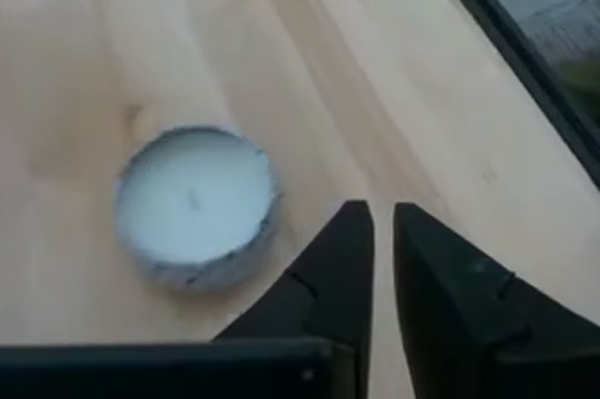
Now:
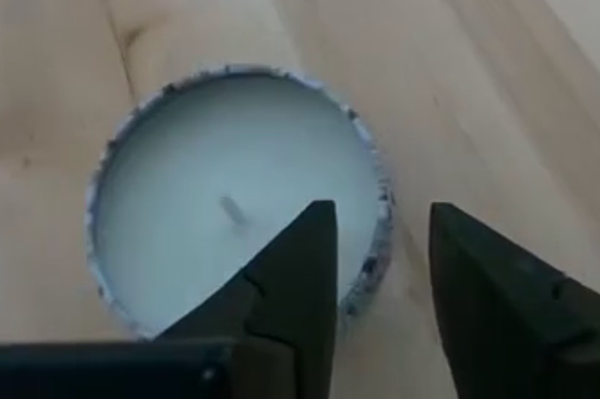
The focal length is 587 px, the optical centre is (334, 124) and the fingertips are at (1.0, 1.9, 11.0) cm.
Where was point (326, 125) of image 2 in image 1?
[245, 156]
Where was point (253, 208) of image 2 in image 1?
[205, 198]
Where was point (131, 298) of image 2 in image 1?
[143, 241]
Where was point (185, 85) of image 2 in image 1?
[173, 132]
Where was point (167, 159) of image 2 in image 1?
[161, 170]
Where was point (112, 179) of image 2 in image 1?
[131, 179]
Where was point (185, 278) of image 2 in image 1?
[173, 233]
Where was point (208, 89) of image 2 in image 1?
[183, 136]
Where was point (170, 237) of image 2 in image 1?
[161, 210]
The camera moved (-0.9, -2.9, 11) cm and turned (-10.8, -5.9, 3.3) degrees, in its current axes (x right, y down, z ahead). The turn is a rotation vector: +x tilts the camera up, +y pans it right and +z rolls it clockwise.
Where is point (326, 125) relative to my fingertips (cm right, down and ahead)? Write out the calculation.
Same point in image 1: (245, 156)
Lens distortion: small
With the camera's turn undone = (245, 156) rotated by (10.8, 5.9, -3.3) degrees = (305, 48)
Disparity in y = 48 - 125 = -77 px
Pixels from centre = 48 - 124 = -76 px
Depth = (focal length * move down - pixels from centre * move ahead) / disparity = (587 * (-2.9) - (-76) * 11) / (-77) = (-1702.3 - (-836)) / (-77) = -866.3 / (-77) = 11.3 cm
Right of the camera = (x - centre x) * depth / focal length = (326 - 334) * 11.3 / 587 = -0.2 cm
Down from the camera = (y - centre y) * depth / focal length = (125 - 124) * 11.3 / 587 = 0.0 cm
From the fingertips = (right, down, depth) - fingertips = (-0.2, 0.0, 11.3) - (1.0, 1.9, 11.0) = (-1.2, -1.9, 0.3) cm
Between the fingers? maybe
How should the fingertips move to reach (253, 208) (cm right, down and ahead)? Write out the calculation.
Same point in image 1: (205, 198)
Lens distortion: small
With the camera's turn undone = (205, 198) rotated by (10.8, 5.9, -3.3) degrees = (269, 92)
Disparity in y = 92 - 208 = -116 px
Pixels from centre = 92 - 124 = -32 px
Depth = (focal length * move down - pixels from centre * move ahead) / disparity = (587 * (-2.9) - (-32) * 11) / (-116) = (-1702.3 - (-352)) / (-116) = -1350.3 / (-116) = 11.6 cm
Right of the camera = (x - centre x) * depth / focal length = (253 - 334) * 11.6 / 587 = -1.6 cm
Down from the camera = (y - centre y) * depth / focal length = (208 - 124) * 11.6 / 587 = 1.7 cm
From the fingertips = (right, down, depth) - fingertips = (-1.6, 1.7, 11.6) - (1.0, 1.9, 11.0) = (-2.6, -0.2, 0.6) cm
Between the fingers? maybe
